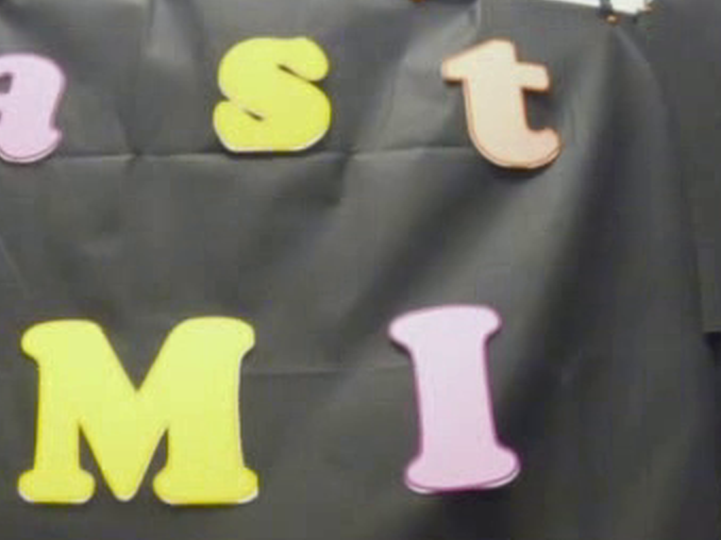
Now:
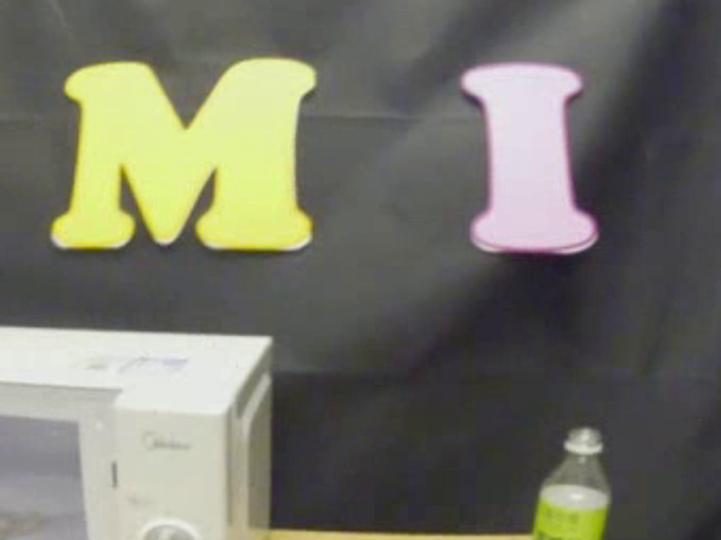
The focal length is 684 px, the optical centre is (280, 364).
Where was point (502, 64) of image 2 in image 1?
[426, 308]
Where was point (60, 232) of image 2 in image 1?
[26, 487]
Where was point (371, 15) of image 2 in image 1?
[303, 265]
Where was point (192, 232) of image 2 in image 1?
[149, 489]
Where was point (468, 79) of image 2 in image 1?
[396, 327]
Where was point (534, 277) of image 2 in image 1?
[467, 507]
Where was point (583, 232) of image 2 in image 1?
[507, 466]
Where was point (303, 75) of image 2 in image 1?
[242, 333]
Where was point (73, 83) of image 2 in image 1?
[29, 340]
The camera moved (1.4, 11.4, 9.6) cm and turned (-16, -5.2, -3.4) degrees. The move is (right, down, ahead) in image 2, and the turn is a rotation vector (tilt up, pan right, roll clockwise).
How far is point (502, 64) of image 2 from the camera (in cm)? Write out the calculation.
Same point in image 1: (426, 308)
Lens distortion: too large to triangulate
Depth by eye ≈ 82.3 cm
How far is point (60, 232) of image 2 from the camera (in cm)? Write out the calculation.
Same point in image 1: (26, 487)
Lens distortion: too large to triangulate
Depth by eye ≈ 92.2 cm
